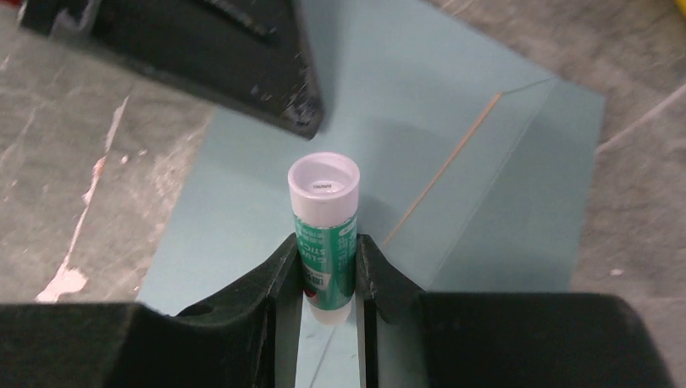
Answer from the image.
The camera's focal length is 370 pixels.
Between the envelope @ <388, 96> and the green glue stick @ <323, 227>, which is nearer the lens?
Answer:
Going with the green glue stick.
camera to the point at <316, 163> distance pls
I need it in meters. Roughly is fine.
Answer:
I'd estimate 0.11 m.
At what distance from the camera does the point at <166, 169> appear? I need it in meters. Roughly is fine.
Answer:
I'd estimate 0.15 m.
